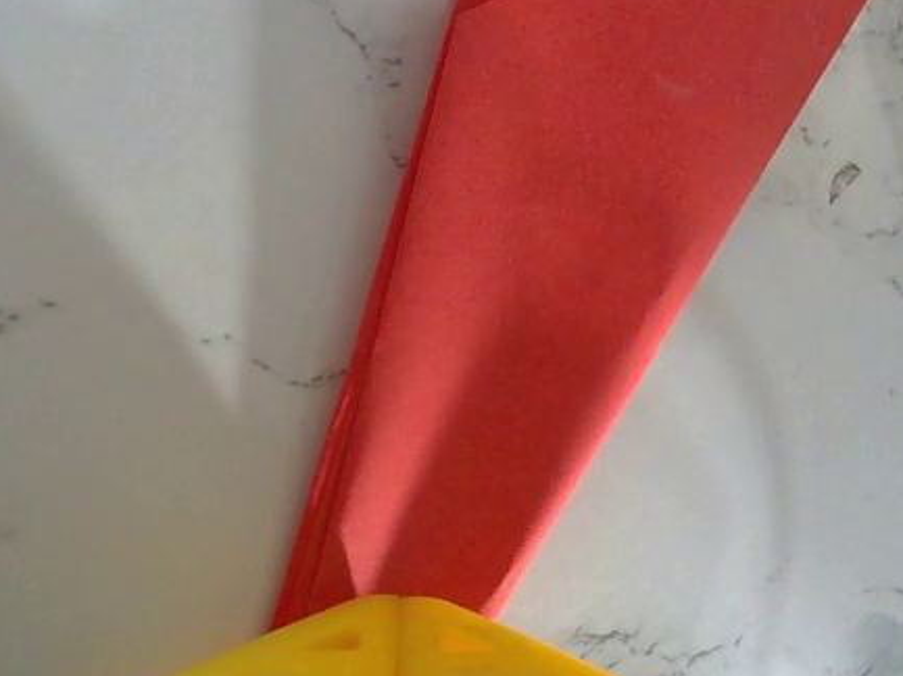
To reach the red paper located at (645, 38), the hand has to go right.
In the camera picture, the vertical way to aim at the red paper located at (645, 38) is up.
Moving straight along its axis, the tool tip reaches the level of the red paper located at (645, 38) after 2.1 inches.
